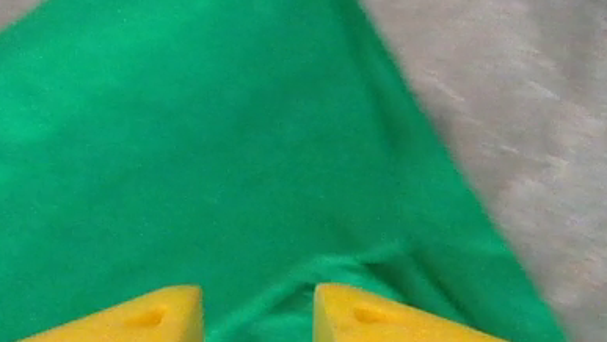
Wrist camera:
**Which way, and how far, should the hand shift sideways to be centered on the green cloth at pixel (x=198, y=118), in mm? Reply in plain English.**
Lining my fingers up with the green cloth at pixel (x=198, y=118) takes a sideways move of 16 mm left.

